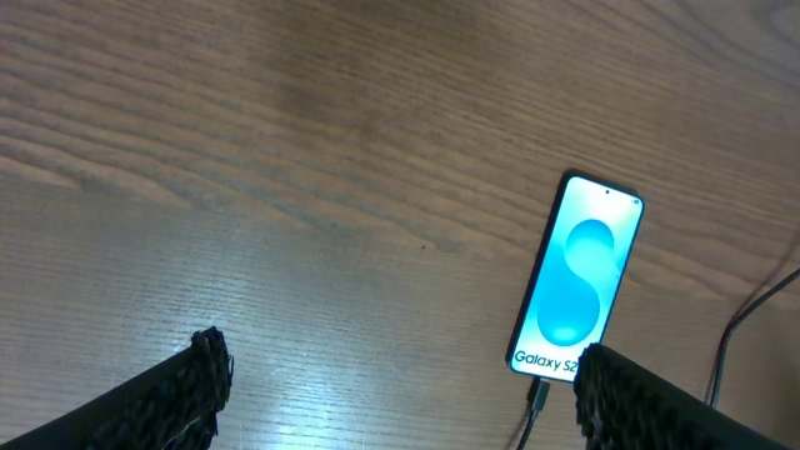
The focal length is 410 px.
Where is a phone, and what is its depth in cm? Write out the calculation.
Location: (598, 208)
Opposite edges: (544, 376), (606, 181)
Size in pixels = sqrt((606 - 544)^2 + (376 - 181)^2) = 205 px
Actual size ≈ 15.9 cm
Depth = focal length * actual size / size in pixels = 410 * 15.9 / 205 = 31.8 cm
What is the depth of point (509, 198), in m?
0.300
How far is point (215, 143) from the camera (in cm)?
24.6
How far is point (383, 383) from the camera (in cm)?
29.3
